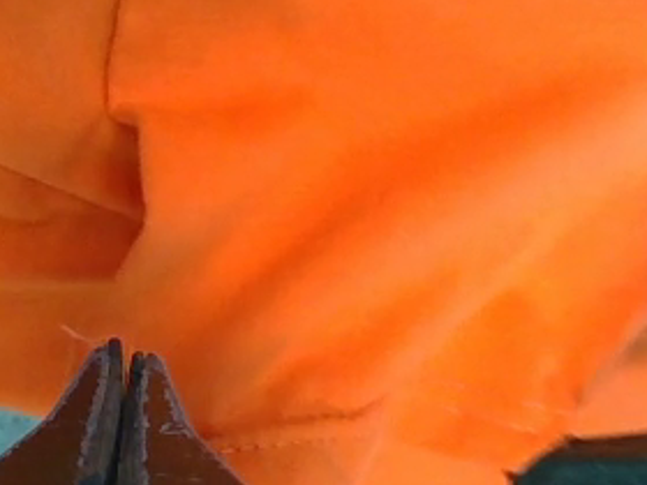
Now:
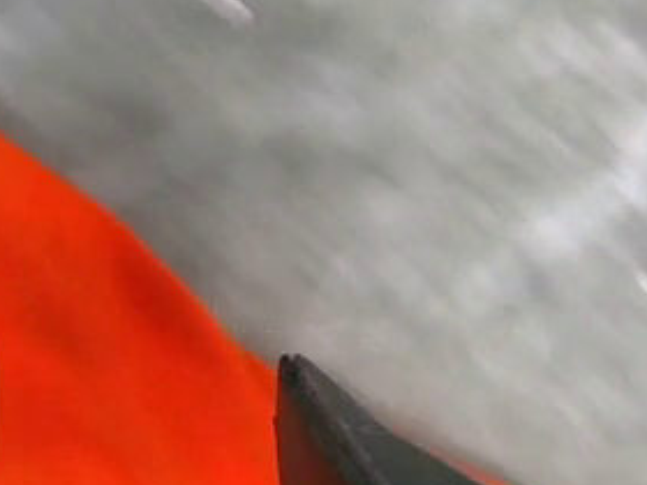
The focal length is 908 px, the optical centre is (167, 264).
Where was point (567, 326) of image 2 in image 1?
out of view
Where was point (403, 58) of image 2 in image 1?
out of view
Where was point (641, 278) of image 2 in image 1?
out of view
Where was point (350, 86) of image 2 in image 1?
out of view
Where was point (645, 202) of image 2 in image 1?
out of view
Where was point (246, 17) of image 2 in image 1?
out of view
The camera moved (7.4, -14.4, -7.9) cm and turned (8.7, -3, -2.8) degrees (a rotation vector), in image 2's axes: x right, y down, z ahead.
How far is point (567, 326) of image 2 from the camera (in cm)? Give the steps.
Match in image 1: out of view, so can't triangulate
Depth by eye: about 28.6 cm
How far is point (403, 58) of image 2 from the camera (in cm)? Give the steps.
Match in image 1: out of view, so can't triangulate
Depth by eye: about 24.3 cm
